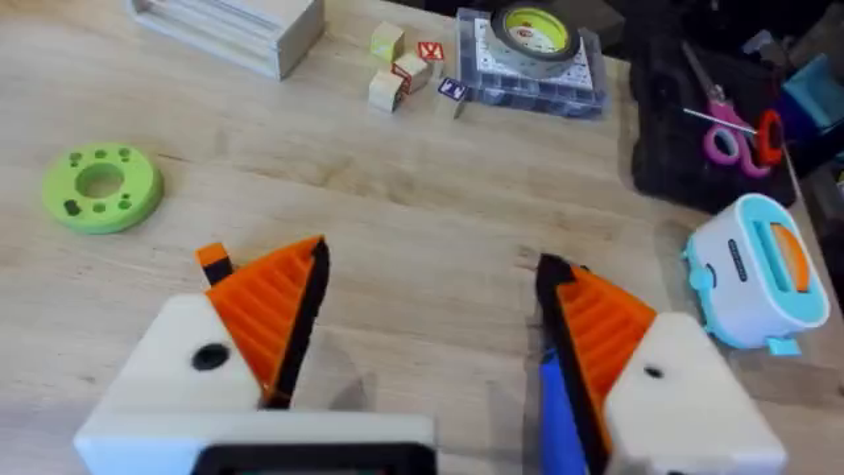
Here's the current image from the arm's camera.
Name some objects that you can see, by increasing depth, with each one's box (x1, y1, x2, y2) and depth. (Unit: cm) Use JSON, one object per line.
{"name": "blue object", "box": [539, 350, 587, 475], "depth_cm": 36.6}
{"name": "blue object", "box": [768, 338, 802, 356], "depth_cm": 42.4}
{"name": "white toy toaster", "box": [683, 194, 829, 355], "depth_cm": 42.8}
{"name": "green round disc", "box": [42, 142, 164, 234], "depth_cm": 43.6}
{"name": "black tool case", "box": [629, 34, 795, 214], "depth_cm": 51.8}
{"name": "pink scissors", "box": [682, 42, 770, 178], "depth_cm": 52.5}
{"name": "wooden letter block", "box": [368, 71, 404, 112], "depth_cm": 53.3}
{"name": "wooden letter block", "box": [437, 78, 467, 119], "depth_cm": 54.5}
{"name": "wooden letter block", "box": [392, 53, 433, 94], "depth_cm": 55.0}
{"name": "wooden letter block", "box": [371, 22, 405, 62], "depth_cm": 57.1}
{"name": "clear plastic organizer box", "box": [456, 8, 609, 119], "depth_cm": 58.4}
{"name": "tape roll", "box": [487, 3, 580, 79], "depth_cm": 59.2}

